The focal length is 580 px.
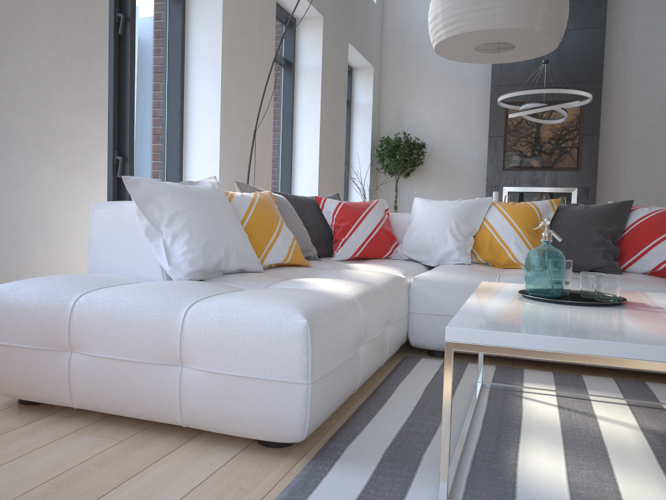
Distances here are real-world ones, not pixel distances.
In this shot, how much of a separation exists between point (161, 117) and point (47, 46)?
5.56ft

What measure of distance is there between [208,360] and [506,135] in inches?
299

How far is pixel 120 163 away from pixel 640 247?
334cm

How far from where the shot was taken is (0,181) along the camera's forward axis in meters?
2.74

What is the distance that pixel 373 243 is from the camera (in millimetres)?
3526

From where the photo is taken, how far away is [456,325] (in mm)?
1358

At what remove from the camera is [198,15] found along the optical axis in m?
4.64

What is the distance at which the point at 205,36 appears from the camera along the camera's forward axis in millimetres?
4630

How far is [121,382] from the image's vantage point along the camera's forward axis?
5.83 feet

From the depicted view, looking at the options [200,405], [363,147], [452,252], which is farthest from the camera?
[363,147]

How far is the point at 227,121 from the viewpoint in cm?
473

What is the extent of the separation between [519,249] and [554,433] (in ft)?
4.94

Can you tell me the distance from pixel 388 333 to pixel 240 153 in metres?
2.97

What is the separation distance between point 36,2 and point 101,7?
18.9 inches

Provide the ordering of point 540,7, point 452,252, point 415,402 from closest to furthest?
1. point 415,402
2. point 540,7
3. point 452,252

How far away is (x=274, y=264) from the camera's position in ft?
9.06

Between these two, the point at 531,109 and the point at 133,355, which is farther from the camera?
the point at 531,109

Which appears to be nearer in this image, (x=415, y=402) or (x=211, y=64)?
(x=415, y=402)

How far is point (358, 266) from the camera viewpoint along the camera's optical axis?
9.93 feet

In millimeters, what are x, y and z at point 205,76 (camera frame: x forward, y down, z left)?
(4648, -1397, 1030)

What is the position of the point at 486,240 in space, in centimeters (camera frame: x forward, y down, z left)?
(333, -5, -89)

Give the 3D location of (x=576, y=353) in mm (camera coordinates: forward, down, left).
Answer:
(1246, 223, -526)

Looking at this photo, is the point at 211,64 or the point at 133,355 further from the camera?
the point at 211,64
